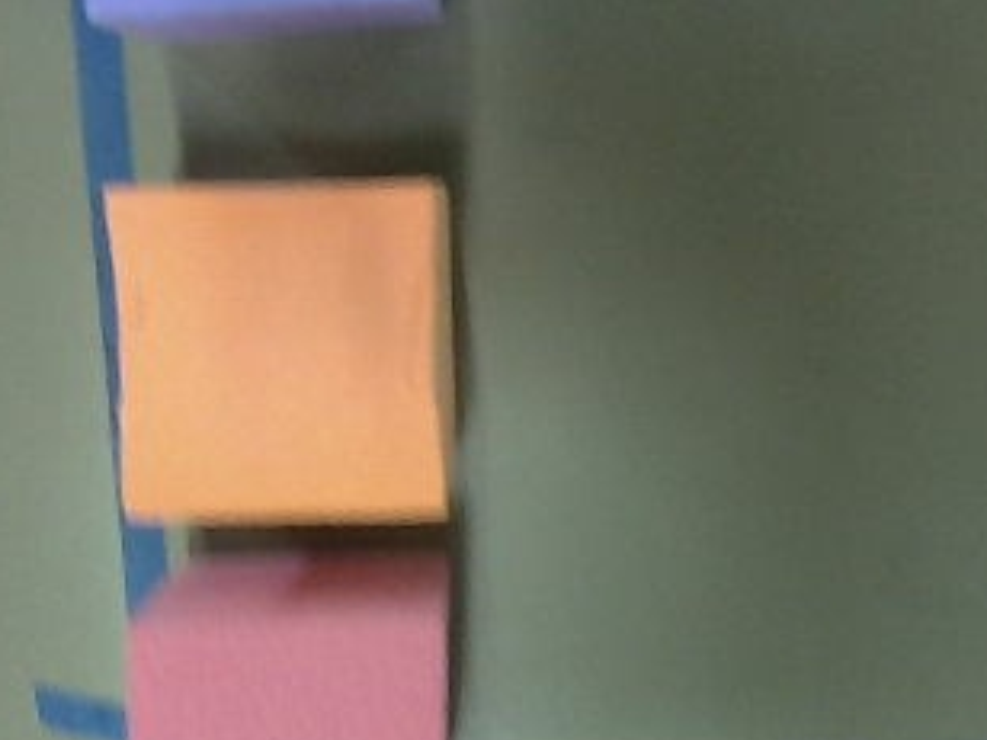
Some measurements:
The real-world width of the orange block at (283,309) is close to 6.1 centimetres.
